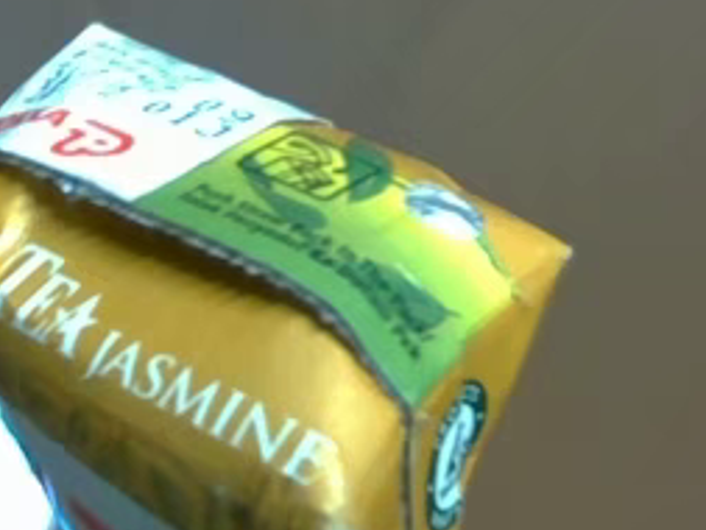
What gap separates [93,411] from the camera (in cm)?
6.3

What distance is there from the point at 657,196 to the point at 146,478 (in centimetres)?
29.1

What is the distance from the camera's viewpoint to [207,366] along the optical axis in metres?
0.062

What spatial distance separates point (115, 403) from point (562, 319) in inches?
12.40

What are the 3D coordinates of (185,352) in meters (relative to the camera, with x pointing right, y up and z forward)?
(-0.012, -0.006, 0.063)

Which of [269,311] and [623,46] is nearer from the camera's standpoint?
[269,311]

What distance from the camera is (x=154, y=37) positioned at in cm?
30.1

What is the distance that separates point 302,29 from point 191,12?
37 mm

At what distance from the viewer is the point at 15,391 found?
6.7cm

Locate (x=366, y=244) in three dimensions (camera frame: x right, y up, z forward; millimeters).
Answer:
(1, 2, 68)

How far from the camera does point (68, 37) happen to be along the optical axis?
304mm

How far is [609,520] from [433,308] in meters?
0.401

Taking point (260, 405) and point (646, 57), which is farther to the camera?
point (646, 57)

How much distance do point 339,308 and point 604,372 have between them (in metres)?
0.332

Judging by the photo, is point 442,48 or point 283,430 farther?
point 442,48

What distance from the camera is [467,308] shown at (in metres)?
0.069

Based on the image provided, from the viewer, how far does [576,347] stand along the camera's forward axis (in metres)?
0.372

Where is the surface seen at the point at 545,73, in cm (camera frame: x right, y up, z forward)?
(6.0, 6.1, 29.9)

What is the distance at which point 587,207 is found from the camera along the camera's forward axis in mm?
330

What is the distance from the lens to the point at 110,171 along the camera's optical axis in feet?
0.234

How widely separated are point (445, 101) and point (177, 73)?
9.10 inches
